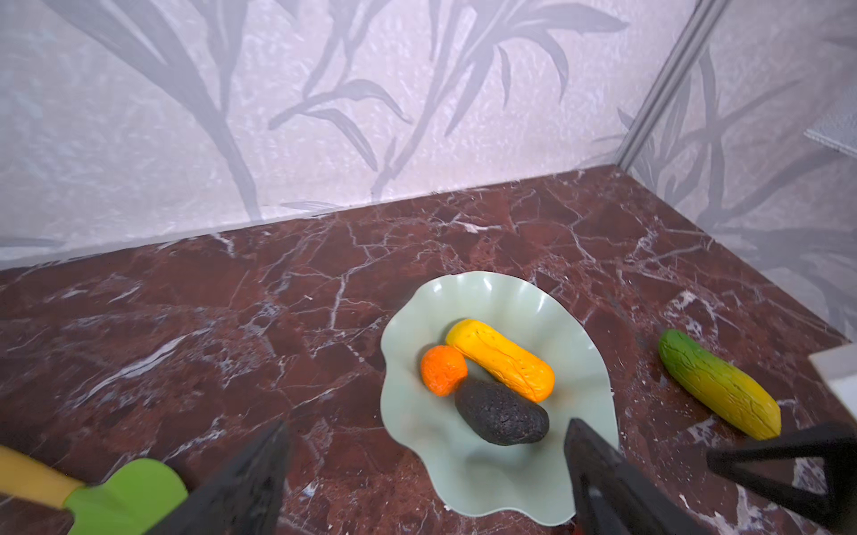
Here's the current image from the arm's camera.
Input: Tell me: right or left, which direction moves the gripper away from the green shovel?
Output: right
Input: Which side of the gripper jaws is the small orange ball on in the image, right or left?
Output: right
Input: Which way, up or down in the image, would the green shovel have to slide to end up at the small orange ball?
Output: up
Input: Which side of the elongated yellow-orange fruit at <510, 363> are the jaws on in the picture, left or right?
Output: left
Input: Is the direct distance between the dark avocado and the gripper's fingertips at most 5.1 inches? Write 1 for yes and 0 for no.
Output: 0
